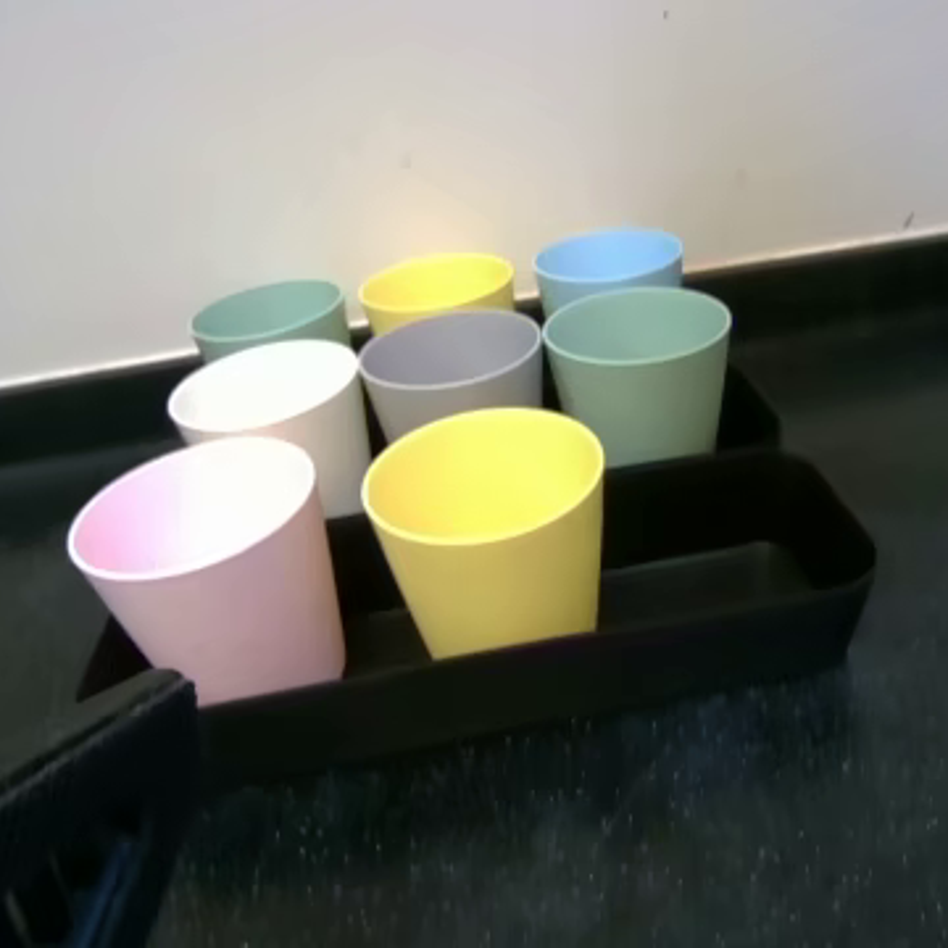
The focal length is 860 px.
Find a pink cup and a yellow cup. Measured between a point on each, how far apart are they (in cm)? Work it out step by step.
Pink cup: at (254, 630), depth ≈ 26.7 cm
Yellow cup: at (483, 485), depth ≈ 32.1 cm
Gap across the image ≈ 8.1 cm
Depth gap = 32.1 - 26.7 = 5.4 cm
Distance = √(gap across the image² + depth gap²) = √(8.1² + 5.4²) = 9.7 cm
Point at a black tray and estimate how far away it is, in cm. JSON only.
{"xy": [741, 554], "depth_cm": 36.2}
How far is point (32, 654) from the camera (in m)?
0.362
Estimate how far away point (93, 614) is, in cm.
37.9
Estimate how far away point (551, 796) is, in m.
0.271
